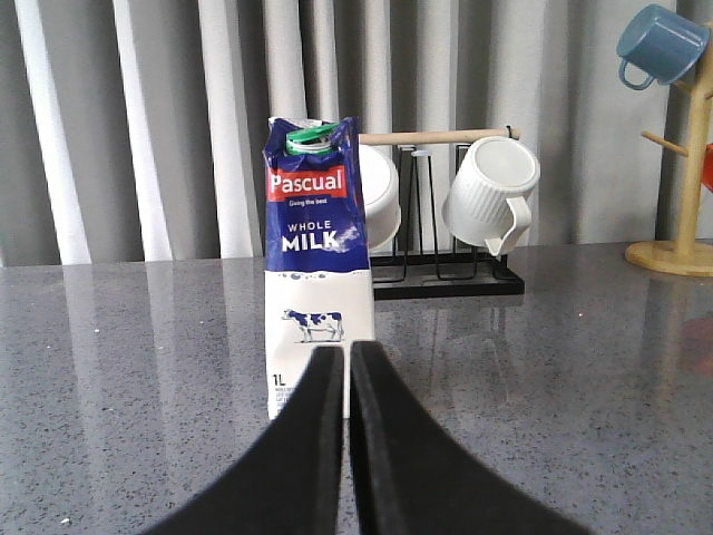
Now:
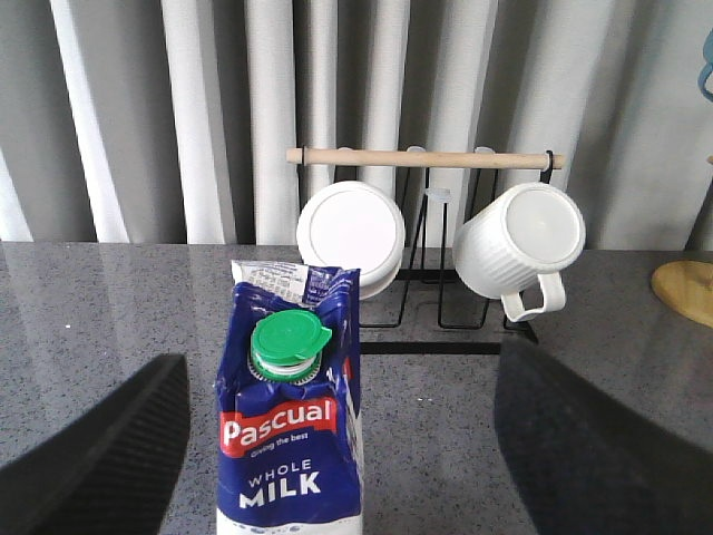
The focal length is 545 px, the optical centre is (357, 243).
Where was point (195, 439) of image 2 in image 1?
[237, 344]
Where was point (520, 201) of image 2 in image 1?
[486, 147]
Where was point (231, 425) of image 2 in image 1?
[275, 177]
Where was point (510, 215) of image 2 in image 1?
[479, 157]
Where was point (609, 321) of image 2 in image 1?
[588, 276]
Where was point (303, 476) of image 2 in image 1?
[326, 233]
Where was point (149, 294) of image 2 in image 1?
[192, 282]
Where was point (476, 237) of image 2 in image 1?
[456, 185]
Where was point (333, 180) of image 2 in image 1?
hidden
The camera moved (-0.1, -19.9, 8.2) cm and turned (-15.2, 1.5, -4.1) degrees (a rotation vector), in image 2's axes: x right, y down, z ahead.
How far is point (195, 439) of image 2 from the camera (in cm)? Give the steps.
Match in image 1: (237, 344)
Lens distortion: small
With the camera's turn undone = (237, 344) rotated by (15.2, -1.5, 4.1) degrees = (222, 189)
Shift in y = 189 - 439 = -250 px
Pixels from centre = 189 - 243 = -54 px
Depth = (focal length × move down - pixels from centre × move ahead) / shift = (545 × (-19.9) - (-54) × 8.2) / (-250) = (-10845.5 - (-442.8)) / (-250) = -10402.7 / (-250) = 41.6 cm
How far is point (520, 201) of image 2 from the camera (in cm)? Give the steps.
Match in image 1: (486, 147)
Lens distortion: small
With the camera's turn undone = (486, 147) rotated by (15.2, -1.5, 4.1) degrees = (494, -2)
Shift in y = -2 - 201 = -203 px
Pixels from centre = -2 - 243 = -245 px
Depth = (focal length × move down - pixels from centre × move ahead) / shift = (545 × (-19.9) - (-245) × 8.2) / (-203) = (-10845.5 - (-2009)) / (-203) = -8836.5 / (-203) = 43.5 cm
